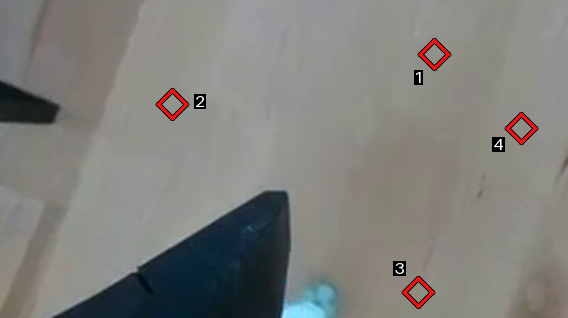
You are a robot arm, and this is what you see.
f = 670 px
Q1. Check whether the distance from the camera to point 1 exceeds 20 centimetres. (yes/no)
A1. yes

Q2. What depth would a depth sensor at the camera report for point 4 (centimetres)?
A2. approx. 32.9 centimetres

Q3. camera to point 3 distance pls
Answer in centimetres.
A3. approx. 34.2 centimetres

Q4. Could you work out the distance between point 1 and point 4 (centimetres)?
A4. approx. 5.9 centimetres

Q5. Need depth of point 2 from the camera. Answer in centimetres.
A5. approx. 36.5 centimetres

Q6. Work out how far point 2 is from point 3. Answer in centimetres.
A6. approx. 16.2 centimetres

